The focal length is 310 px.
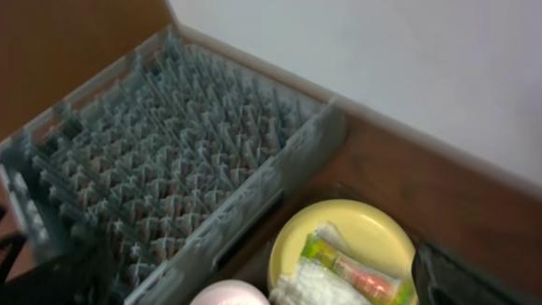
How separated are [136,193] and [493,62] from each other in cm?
55.8

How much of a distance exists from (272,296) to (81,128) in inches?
22.16

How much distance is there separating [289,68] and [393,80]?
244 mm

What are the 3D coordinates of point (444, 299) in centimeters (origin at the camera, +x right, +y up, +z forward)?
(4.1, -3.5, 7.4)

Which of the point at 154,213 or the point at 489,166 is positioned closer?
the point at 489,166

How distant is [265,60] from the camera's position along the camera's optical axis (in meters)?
0.698

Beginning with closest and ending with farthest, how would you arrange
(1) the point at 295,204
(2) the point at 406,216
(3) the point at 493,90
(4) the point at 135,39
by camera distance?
1. (3) the point at 493,90
2. (2) the point at 406,216
3. (1) the point at 295,204
4. (4) the point at 135,39

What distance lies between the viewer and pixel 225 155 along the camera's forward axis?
553 millimetres

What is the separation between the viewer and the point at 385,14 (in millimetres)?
408

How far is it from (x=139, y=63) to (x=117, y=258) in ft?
1.452

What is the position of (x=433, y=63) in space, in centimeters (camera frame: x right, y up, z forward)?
(21.3, 11.7, 40.5)

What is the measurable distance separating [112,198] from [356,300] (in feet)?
1.444

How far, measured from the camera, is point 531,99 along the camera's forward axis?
0.350m

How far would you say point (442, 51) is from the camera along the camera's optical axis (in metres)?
0.386

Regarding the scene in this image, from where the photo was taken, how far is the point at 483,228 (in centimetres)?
40.7

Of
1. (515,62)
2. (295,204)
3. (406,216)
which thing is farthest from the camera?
(295,204)

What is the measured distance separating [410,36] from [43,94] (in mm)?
847

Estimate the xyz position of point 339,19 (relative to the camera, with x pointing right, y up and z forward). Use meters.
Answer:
(0.105, 0.204, 0.468)

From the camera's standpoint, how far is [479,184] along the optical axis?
0.443 m

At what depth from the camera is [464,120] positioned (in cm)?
42.8

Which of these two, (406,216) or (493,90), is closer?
(493,90)

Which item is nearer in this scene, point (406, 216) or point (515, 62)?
point (515, 62)

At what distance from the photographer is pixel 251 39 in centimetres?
68.5
